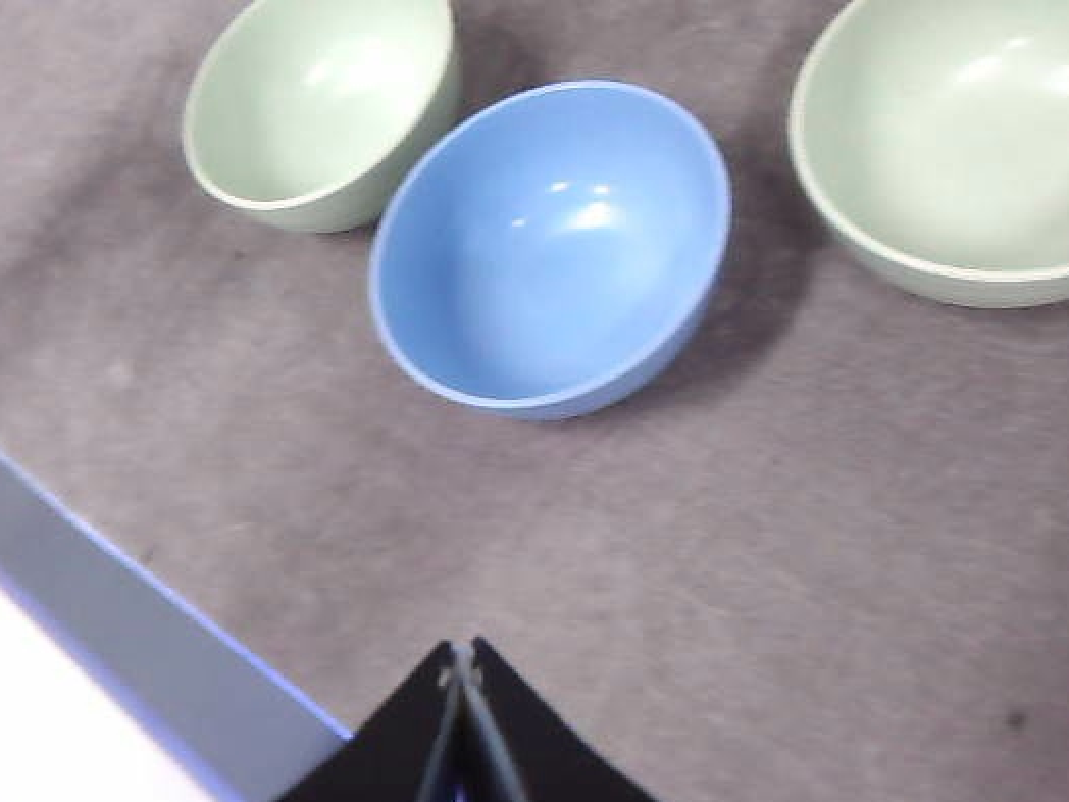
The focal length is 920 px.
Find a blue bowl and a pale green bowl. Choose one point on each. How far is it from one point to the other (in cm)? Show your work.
Blue bowl: pixel (543, 266), depth ~ 39.5 cm
Pale green bowl: pixel (317, 96), depth ~ 46.5 cm
Offset across the image ~ 14.8 cm
Depth offset = 46.5 - 39.5 = 7.0 cm
Straight-line distance = sqrt(offset across the image**2 + depth offset**2) = sqrt(14.8**2 + 7.0**2) = 16.4 cm
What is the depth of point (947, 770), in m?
0.282
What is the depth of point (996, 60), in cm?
34.0
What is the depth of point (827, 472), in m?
0.326
